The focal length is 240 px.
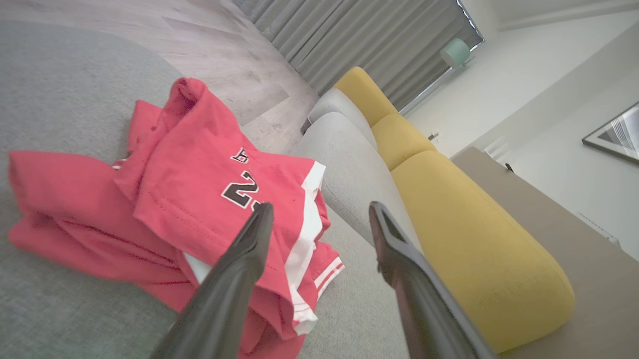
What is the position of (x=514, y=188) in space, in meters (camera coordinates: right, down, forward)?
(1.027, -0.013, 1.261)

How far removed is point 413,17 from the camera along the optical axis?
2973 mm

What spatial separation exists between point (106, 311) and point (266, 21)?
12.328ft

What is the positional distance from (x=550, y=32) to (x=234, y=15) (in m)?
3.06

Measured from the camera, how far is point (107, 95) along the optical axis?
22.3 centimetres

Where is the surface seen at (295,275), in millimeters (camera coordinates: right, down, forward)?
(-18, 64, 183)

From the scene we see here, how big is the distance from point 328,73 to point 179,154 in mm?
3567

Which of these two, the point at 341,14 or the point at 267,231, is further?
the point at 341,14

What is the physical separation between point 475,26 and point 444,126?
1810 millimetres

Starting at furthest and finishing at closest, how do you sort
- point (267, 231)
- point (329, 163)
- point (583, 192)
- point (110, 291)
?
point (583, 192), point (329, 163), point (110, 291), point (267, 231)

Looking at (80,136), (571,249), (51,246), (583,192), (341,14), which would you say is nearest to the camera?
(51,246)

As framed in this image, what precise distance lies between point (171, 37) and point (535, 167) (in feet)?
7.46

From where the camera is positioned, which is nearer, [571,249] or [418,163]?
[571,249]

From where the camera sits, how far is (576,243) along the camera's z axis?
0.89 meters

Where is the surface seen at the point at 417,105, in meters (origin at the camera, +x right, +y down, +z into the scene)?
(1.259, -1.097, 3.125)

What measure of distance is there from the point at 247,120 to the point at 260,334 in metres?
1.26

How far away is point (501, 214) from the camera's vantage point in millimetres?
901

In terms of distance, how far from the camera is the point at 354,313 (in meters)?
0.28

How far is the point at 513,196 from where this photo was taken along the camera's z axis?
1231 mm

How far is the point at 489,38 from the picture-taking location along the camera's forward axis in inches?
117.03

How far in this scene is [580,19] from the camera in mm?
1809

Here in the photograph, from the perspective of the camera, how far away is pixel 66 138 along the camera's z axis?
169mm

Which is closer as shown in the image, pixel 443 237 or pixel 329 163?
pixel 329 163
